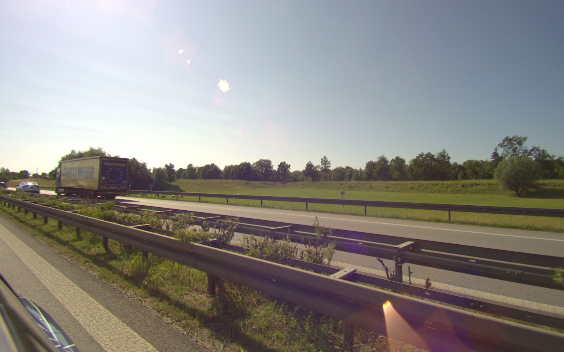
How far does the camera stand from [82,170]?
3084 cm

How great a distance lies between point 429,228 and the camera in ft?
34.5

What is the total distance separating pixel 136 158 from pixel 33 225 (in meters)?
19.0

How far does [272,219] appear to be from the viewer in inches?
502

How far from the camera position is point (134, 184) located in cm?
2777

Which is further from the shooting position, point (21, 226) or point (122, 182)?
point (122, 182)

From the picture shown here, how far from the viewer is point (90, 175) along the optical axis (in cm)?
2899

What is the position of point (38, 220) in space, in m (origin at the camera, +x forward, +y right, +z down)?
(11.01, -8.97, 1.67)

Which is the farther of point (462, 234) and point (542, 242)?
point (462, 234)

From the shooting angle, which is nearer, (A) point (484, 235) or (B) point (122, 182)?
(A) point (484, 235)

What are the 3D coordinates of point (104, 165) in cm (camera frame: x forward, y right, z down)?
(2643, -1562, -80)

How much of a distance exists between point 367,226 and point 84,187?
29.8 m

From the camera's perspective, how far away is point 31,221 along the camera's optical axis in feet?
35.4

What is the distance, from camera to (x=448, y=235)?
9085mm

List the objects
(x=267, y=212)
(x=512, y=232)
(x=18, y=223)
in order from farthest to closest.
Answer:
1. (x=267, y=212)
2. (x=18, y=223)
3. (x=512, y=232)

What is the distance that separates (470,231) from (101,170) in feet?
92.7

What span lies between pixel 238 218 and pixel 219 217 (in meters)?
1.16

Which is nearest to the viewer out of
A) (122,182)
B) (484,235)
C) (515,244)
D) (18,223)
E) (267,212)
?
(515,244)

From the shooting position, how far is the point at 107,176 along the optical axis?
85.2ft

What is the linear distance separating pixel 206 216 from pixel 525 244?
11503 millimetres

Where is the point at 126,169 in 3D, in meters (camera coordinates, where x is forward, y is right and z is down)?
(27.41, -14.14, -0.54)

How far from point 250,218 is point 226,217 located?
4.32ft

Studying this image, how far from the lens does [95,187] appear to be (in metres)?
27.7
